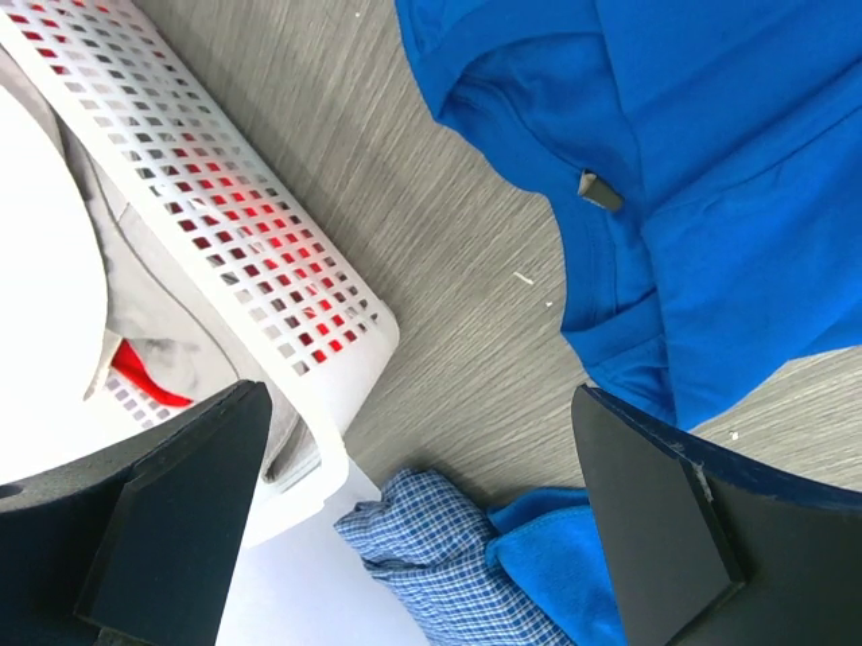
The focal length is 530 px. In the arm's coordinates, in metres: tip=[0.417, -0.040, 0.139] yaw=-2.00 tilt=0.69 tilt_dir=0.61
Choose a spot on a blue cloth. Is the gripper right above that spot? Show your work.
Blue cloth: at (714, 111)
Where the gripper would land: (577, 253)
Gap right in the image: about 0.041 m
Gap up in the image: about 0.065 m
Image right, in the arm's axes = (cos(yaw), sin(yaw)) = (cos(-2.00), sin(-2.00)) = (-0.416, -0.909)
Image up, in the arm's axes = (-sin(yaw), cos(yaw)) = (0.909, -0.416)
Move = gap right * image right + gap up * image up = 0.041 * (-0.416, -0.909) + 0.065 * (0.909, -0.416) = (0.042, -0.064) m
Target = tip + move = (0.417, -0.040) + (0.042, -0.064) = (0.459, -0.104) m
Length of the move = sqrt(0.042^2 + (-0.064)^2) = 0.077 m
Lined up (within 0.02 m)? 0.077 >= 0.02, so no
